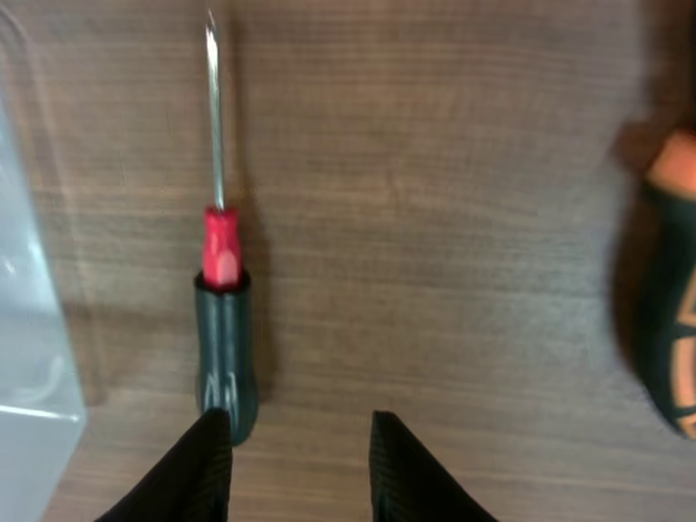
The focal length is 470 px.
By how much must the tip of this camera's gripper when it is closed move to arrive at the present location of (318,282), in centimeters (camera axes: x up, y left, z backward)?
(2.8, 0.0, -6.1)

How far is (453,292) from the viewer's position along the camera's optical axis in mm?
156

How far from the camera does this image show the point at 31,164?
0.135 metres

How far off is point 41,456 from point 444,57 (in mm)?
246

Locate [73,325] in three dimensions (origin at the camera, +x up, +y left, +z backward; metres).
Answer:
(-0.025, 0.105, -0.170)

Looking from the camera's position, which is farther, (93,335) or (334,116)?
(93,335)

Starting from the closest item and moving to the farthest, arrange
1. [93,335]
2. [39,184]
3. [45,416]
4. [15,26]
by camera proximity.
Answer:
1. [15,26]
2. [39,184]
3. [93,335]
4. [45,416]

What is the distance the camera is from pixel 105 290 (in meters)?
0.160

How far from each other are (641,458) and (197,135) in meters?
0.206

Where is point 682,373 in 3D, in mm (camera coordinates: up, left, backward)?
(-32, -96, -145)

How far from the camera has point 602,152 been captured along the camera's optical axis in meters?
0.131

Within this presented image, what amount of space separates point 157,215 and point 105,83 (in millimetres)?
41

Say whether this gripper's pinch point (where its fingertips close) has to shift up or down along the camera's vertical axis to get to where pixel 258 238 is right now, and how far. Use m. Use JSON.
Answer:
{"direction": "up", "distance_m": 0.042}

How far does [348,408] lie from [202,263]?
0.273ft

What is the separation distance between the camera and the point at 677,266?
0.131 metres

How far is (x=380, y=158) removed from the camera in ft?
0.437

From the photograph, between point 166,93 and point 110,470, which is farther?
point 110,470

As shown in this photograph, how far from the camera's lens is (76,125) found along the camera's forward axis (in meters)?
0.129

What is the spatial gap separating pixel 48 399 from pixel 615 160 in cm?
22.8

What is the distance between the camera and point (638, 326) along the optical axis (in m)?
0.150

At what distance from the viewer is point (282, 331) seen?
0.168 meters

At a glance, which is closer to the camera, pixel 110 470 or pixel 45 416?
pixel 45 416

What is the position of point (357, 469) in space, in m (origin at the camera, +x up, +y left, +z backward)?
(-0.092, -0.004, -0.209)

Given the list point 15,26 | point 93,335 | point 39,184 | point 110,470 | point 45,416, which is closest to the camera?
point 15,26

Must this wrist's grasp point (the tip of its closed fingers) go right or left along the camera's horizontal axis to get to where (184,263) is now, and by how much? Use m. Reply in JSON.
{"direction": "left", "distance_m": 0.045}

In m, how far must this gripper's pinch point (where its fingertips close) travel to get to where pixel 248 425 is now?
0.087
